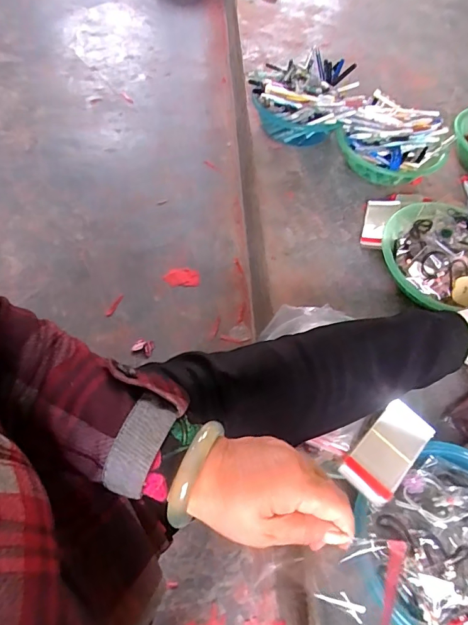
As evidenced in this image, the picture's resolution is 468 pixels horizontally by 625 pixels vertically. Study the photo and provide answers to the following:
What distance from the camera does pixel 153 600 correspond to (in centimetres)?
34.3

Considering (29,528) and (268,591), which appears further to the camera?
(268,591)

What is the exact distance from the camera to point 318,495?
10.79 inches

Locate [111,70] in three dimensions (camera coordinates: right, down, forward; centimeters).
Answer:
(-38.6, -76.2, 134.3)

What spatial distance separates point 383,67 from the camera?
108.1cm

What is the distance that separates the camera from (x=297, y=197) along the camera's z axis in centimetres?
88.7

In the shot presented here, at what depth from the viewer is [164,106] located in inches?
51.37

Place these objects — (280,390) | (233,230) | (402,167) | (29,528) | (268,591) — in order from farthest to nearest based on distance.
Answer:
(233,230)
(402,167)
(268,591)
(280,390)
(29,528)

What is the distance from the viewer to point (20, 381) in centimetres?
29.2

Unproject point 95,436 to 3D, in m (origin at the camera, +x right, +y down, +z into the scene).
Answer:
(-0.093, 0.083, 0.286)

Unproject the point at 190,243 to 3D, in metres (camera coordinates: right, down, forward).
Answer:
(-0.106, -0.167, 1.031)

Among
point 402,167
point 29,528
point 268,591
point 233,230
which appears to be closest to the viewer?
point 29,528

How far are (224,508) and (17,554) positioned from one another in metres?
0.123

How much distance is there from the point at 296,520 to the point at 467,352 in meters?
0.454

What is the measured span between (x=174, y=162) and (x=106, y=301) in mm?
477

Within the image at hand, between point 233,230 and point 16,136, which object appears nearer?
point 233,230

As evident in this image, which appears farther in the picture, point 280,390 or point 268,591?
point 268,591

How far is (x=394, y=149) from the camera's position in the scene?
0.848 m

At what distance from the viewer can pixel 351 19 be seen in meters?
1.349

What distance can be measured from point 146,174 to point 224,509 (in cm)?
102.9

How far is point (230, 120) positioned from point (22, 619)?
1259mm

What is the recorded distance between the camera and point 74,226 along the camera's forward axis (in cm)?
101.2

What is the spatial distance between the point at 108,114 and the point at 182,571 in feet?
3.845
